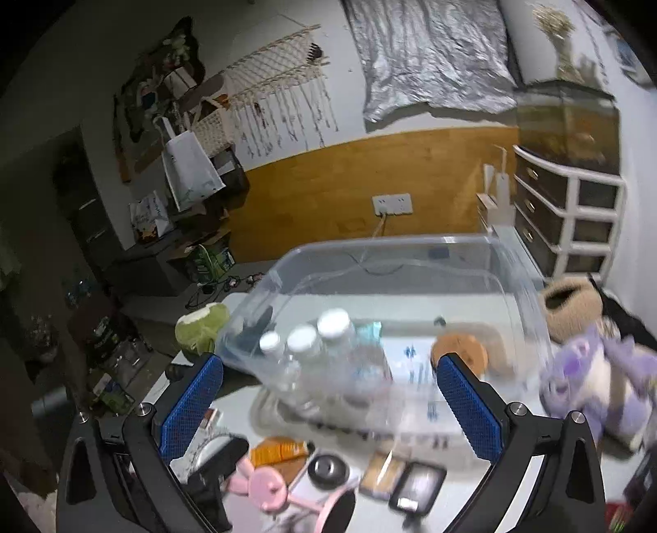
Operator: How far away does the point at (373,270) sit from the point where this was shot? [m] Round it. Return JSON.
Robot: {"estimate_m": 0.43}
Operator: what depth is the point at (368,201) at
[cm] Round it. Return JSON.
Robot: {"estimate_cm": 108}
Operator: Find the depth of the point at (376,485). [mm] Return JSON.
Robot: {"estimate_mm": 242}
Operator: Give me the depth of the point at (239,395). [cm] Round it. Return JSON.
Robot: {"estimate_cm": 47}
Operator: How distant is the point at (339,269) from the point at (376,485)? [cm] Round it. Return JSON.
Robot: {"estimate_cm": 36}
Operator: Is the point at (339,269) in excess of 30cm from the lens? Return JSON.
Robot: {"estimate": true}
